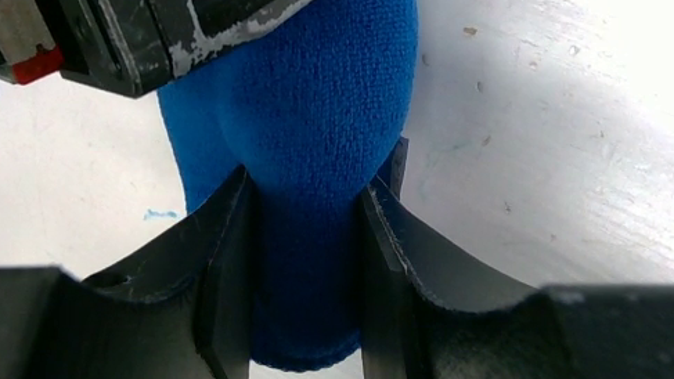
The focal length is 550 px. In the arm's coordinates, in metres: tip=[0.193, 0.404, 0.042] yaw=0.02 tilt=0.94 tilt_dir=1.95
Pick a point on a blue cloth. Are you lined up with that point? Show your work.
Blue cloth: pixel (305, 107)
Where the gripper would land, going straight down: (348, 169)
Error right in the picture ≈ 0.014 m (as if seen from straight overhead; perspective puts the point's pixel left of the landing spot)
Error up in the picture ≈ 0.020 m
Picture right, in the arm's axes = (cos(yaw), sin(yaw)) = (cos(0.02), sin(0.02)) = (1.000, 0.020)
Picture up, in the arm's axes = (-sin(yaw), cos(yaw)) = (-0.020, 1.000)
Move = error right × picture right + error up × picture up = 0.014 × (1.000, 0.020) + 0.020 × (-0.020, 1.000) = (0.014, 0.020) m
New position = tip + move = (0.193, 0.404) + (0.014, 0.020) = (0.207, 0.424) m
Length of the move = √(0.014² + 0.020²) = 0.024 m
Lined up (within 0.02 m)? 0.024 ≥ 0.02, so no
